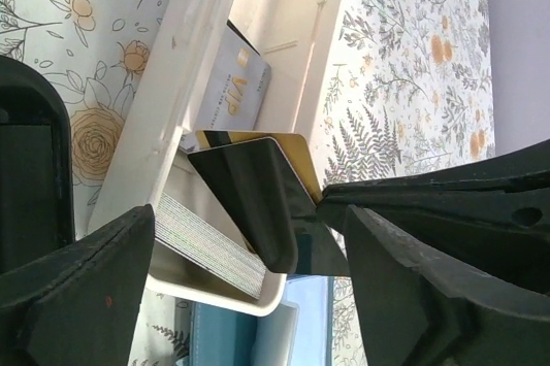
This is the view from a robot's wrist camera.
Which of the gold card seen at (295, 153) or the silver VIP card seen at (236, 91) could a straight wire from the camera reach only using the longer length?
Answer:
the silver VIP card
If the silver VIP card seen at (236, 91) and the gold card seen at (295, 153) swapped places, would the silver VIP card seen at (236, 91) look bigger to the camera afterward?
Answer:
yes
